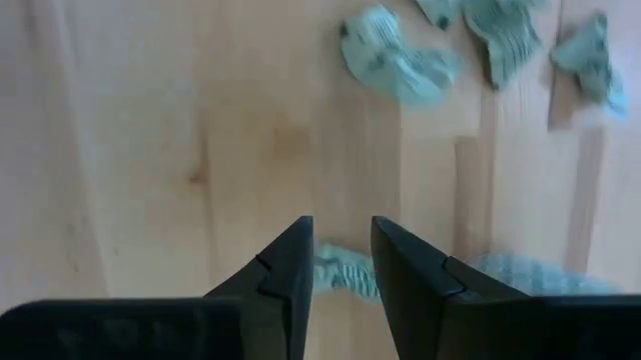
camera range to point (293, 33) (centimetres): 13
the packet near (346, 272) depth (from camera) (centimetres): 15
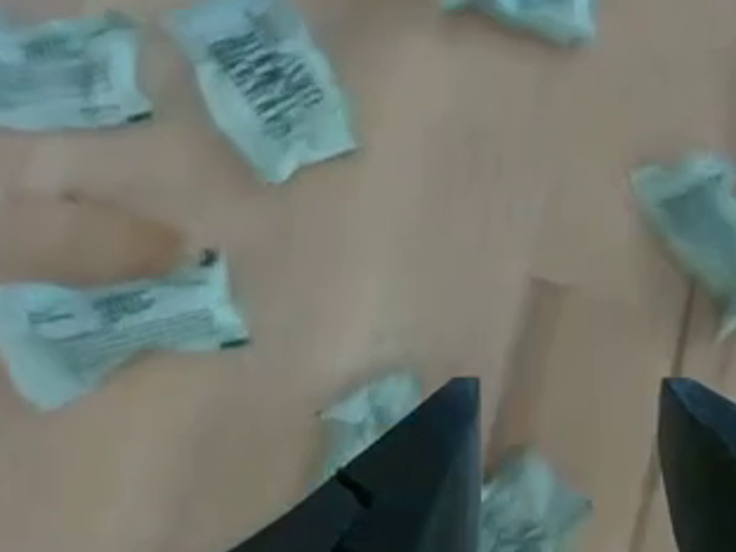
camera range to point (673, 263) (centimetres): 20
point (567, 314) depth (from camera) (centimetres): 20
